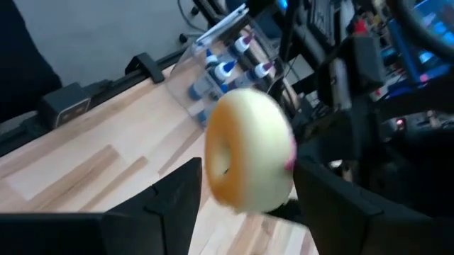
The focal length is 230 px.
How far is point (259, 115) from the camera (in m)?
0.115
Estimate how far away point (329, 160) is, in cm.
13.3
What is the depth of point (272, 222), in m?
0.499
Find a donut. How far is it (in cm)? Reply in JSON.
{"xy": [250, 142], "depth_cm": 11.0}
